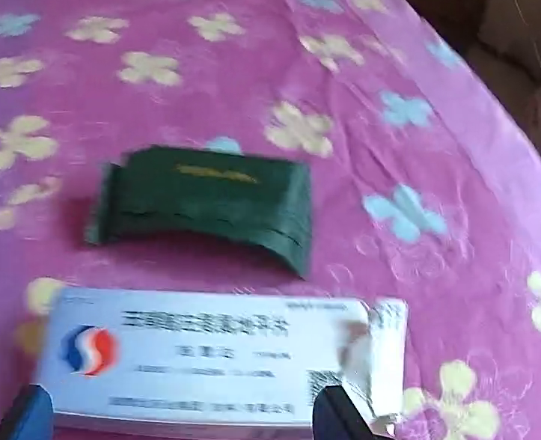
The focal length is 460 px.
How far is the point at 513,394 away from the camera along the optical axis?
6.88 inches

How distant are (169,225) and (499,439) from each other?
0.535 ft

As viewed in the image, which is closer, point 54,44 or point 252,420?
point 252,420

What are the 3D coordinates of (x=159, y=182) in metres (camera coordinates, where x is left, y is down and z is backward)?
(0.043, -0.015, -0.177)

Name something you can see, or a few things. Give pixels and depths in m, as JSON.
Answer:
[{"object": "dark green packet", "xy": [207, 210], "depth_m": 0.175}]

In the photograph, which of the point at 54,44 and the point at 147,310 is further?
the point at 54,44

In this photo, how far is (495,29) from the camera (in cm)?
136.7

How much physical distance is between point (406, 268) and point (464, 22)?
1.34m

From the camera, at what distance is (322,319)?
152 mm

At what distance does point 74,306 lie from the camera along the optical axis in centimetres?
14.1

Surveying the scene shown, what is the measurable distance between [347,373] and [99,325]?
82 millimetres

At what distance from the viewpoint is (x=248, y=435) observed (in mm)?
132

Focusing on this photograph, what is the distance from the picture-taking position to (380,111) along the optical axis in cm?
27.5

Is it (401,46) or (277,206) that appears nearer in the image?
(277,206)

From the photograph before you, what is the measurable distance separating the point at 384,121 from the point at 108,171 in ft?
0.55

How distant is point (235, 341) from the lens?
0.14m

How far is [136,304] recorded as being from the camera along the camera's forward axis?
0.14 meters

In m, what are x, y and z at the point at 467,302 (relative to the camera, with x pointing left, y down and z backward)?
(-0.093, 0.035, -0.199)
